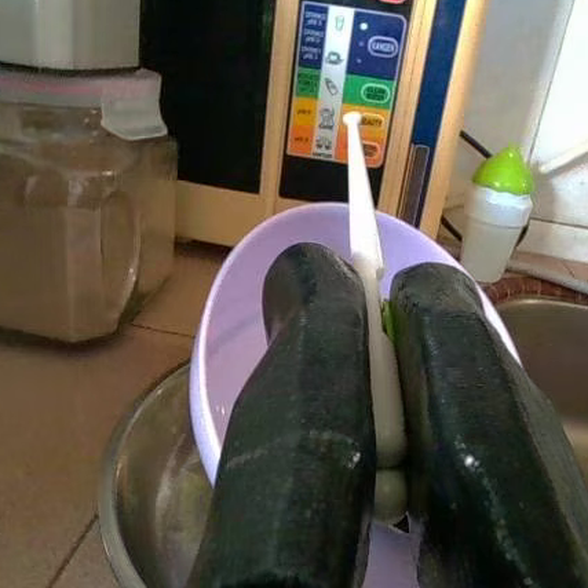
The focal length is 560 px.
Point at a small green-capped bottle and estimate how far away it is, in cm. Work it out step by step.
Location: (497, 210)
Endpoints: (466, 206), (527, 222)
Size in pixels = sqrt((527 - 466)**2 + (222 - 206)**2) = 63 px
True size ~ 5.1 cm
Depth = focal length * true size / size in pixels = 560 * 5.1 / 63 = 45.3 cm
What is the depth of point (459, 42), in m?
0.351
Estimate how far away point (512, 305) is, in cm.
46.6
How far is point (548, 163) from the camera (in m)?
0.518
